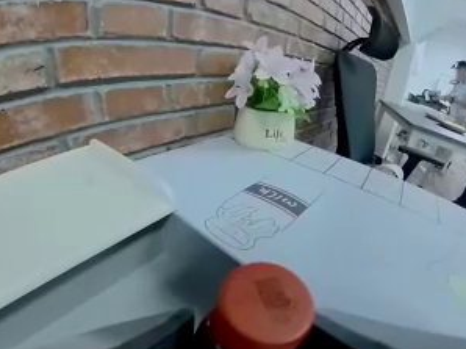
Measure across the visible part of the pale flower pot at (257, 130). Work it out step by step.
Real size ≈ 11.9 cm
Opposite edges: (234, 125), (293, 134)
Size in the image = √((293 - 234)² + (134 - 125)²) = 60 px
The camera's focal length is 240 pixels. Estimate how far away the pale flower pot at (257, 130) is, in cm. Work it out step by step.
Depth = focal length · real size / size in the image = 240 · 11.9 / 60 = 47.6 cm
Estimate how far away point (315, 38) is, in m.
0.67
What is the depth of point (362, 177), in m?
0.41
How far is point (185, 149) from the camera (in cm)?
43.1
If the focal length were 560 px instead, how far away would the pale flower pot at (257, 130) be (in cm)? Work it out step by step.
Depth = focal length · real size / size in the image = 560 · 11.9 / 60 = 111.1 cm
